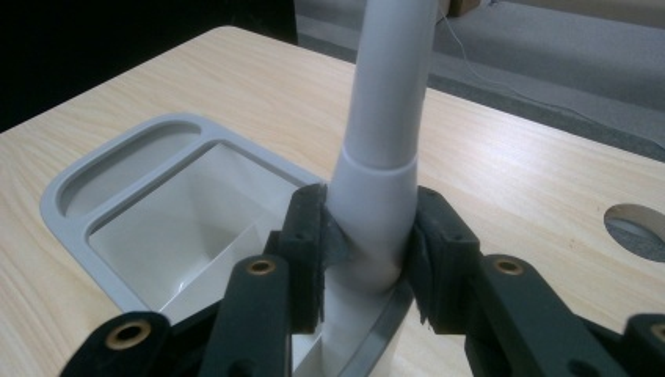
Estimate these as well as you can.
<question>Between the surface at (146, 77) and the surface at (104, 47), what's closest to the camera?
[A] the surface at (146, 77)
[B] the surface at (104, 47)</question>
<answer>[A] the surface at (146, 77)</answer>
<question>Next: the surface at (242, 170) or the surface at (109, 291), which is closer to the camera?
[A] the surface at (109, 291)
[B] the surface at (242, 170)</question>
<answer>[A] the surface at (109, 291)</answer>
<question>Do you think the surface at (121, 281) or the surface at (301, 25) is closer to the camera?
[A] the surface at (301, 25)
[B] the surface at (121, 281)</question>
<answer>[B] the surface at (121, 281)</answer>
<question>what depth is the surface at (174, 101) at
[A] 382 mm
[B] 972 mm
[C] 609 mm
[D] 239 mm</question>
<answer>[A] 382 mm</answer>
